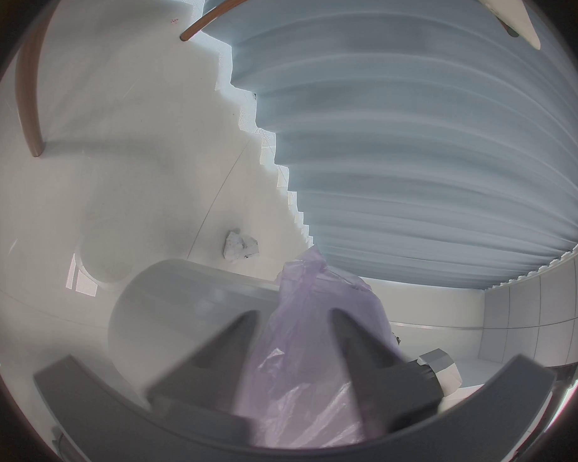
[request] Tell me the distance from the camera to the spot at (218, 255). Measure in centimeters.
[reply] 52.3
[request] Tell me the distance from the camera to the spot at (324, 171). Measure in centimeters.
[reply] 77.5
[request] Tell me the distance from the camera to the spot at (311, 223). Measure in centimeters.
[reply] 121.4
[request] Tell me the distance from the camera to the spot at (305, 88). Measure in centimeters.
[reply] 41.9
[request] Tell me the distance from the camera to the spot at (352, 244). Measure in centimeters.
[reply] 134.9
[request] Tell me the distance from the camera to the spot at (165, 168). Measure in centimeters.
[reply] 31.1
[request] I need to know if the spot at (228, 139) is closer than 20 centimeters to the camera. Write 1 for yes and 0 for no.
[reply] 0
